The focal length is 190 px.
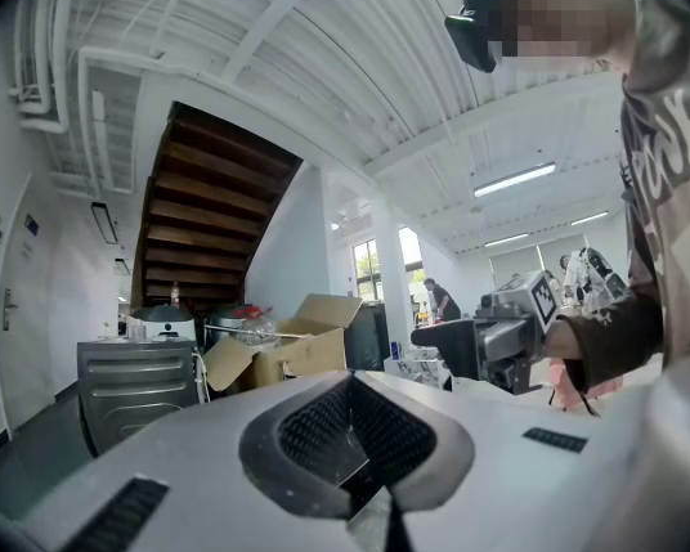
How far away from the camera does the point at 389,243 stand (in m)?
2.23

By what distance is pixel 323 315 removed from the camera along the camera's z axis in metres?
1.42

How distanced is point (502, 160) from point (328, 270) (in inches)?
109.49

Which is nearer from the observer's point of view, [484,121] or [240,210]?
[484,121]

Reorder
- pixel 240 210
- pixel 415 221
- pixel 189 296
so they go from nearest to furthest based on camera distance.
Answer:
pixel 240 210, pixel 189 296, pixel 415 221

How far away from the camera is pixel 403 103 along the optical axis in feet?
4.57

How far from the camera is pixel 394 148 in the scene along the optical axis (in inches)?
75.42

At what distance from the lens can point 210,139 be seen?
1257mm

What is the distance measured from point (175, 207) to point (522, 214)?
241.60 inches

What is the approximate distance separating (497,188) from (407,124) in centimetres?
150.3

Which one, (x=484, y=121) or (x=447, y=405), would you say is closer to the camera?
(x=447, y=405)

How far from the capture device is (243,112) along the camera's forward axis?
109.3 cm

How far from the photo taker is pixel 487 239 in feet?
14.65

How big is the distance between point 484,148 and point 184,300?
14.076 feet

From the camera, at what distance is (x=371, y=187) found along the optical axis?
2.19m

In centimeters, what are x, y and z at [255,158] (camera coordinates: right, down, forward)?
(-85.5, -112.1, 160.0)

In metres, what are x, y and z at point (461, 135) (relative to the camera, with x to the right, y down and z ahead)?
(1.163, -1.416, 1.523)

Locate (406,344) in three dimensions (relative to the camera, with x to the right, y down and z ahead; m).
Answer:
(0.659, 0.738, 1.974)

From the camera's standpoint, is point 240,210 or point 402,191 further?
point 402,191

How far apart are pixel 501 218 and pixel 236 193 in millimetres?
5159

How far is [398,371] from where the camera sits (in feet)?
4.78

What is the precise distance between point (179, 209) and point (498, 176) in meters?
4.15

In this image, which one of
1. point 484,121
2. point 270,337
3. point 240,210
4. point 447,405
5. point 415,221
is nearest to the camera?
point 447,405
